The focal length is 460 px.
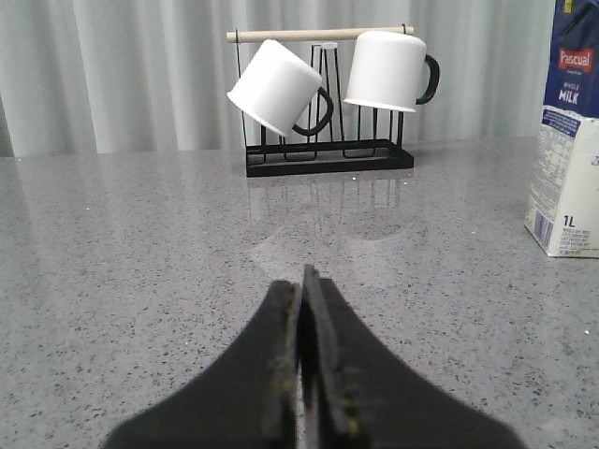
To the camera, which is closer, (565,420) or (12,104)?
(565,420)

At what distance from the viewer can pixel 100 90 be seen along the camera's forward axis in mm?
714

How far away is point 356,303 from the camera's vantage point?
1.014ft

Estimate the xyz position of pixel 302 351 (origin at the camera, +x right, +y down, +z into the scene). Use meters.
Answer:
(0.001, 0.031, 0.098)

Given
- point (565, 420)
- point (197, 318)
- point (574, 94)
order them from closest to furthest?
point (565, 420) < point (197, 318) < point (574, 94)

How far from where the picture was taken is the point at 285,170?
1.978ft

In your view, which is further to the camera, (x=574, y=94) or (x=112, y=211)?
(x=112, y=211)

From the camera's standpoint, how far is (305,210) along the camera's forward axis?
482 millimetres

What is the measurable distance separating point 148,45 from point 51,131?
20.4cm

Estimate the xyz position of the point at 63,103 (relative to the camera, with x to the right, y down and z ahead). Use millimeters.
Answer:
(-368, -159, 723)

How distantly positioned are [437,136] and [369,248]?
468 millimetres

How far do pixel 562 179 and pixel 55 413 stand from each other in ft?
1.178

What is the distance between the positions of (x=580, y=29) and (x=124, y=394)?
1.215 feet

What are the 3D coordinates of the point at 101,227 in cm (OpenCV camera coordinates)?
(-19.1, 2.1, 44.8)

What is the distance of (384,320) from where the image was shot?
29.1cm

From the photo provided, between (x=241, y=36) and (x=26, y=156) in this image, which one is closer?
(x=241, y=36)

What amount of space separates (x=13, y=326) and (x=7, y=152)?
54.3 centimetres

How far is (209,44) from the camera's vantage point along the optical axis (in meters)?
0.722

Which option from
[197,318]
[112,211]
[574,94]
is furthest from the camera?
[112,211]

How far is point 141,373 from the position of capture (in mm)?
249

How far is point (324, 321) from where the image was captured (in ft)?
0.284

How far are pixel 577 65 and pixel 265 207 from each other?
301mm

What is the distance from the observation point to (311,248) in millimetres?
391
